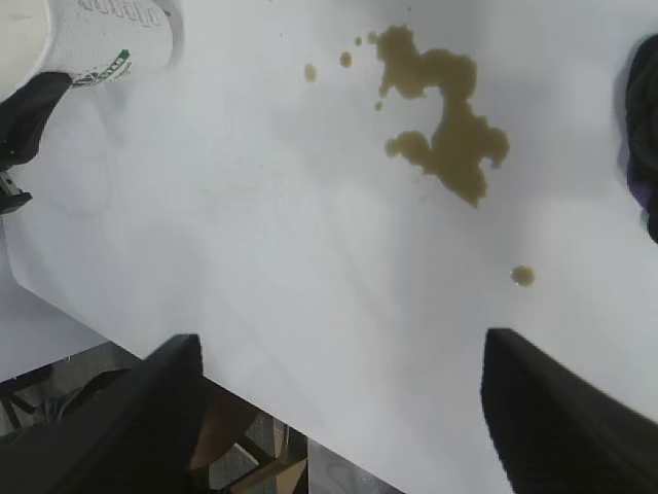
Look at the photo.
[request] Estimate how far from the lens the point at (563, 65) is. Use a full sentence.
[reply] The camera's distance to the point at (563, 65) comes out to 24.7 centimeters.
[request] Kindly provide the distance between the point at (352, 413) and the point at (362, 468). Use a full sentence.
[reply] The segment joining the point at (352, 413) and the point at (362, 468) has a length of 4.1 centimeters.
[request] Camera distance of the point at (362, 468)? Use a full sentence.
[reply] From the lens, the point at (362, 468) is about 37.6 centimeters away.
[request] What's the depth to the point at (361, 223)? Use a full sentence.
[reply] In this image, the depth of the point at (361, 223) is roughly 34.4 centimeters.
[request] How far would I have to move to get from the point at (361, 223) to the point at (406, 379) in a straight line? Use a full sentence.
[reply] distance from the point at (361, 223) to the point at (406, 379) is roughly 10.4 centimeters
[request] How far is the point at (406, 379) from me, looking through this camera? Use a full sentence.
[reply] The point at (406, 379) sits 34.0 centimeters from the camera.
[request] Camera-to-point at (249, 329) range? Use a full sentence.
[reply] The point at (249, 329) sits 42.8 centimeters from the camera.
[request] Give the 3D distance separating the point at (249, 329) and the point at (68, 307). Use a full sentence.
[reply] The estimated distance from the point at (68, 307) to the point at (249, 329) is 33.8 centimeters.
